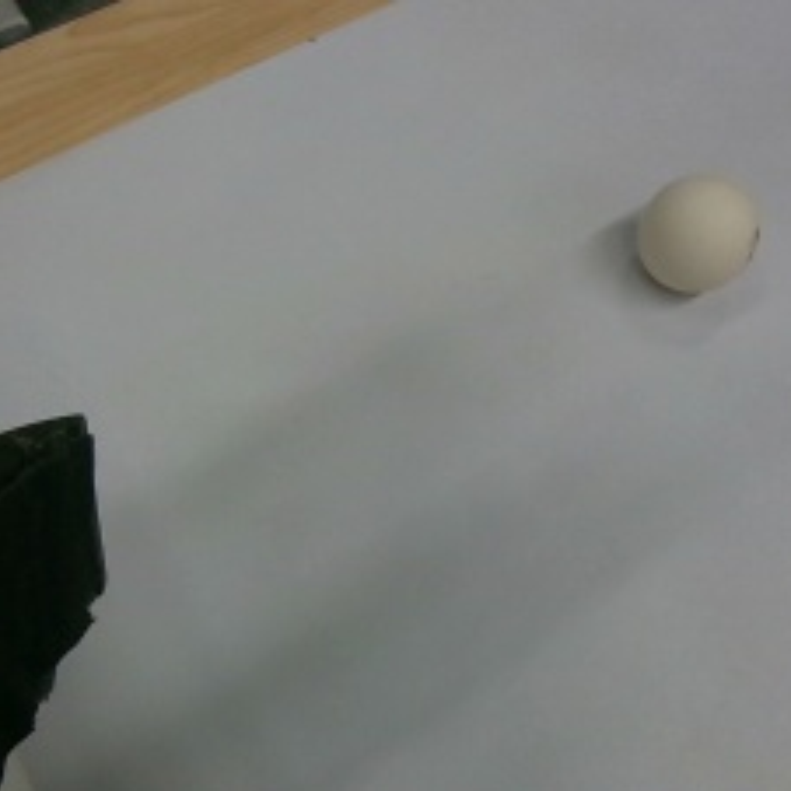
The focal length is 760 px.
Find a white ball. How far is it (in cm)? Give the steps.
Position in the image: (698, 218)
Endpoints: (638, 234), (757, 234)
Size in the image = 757 - 638 = 119 px
Physical size ≈ 3.8 cm
Distance = focal length * physical size / size in the image = 760 * 3.8 / 119 = 24.3 cm
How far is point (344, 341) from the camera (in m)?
0.268
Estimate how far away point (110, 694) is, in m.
0.216
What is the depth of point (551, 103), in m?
0.319
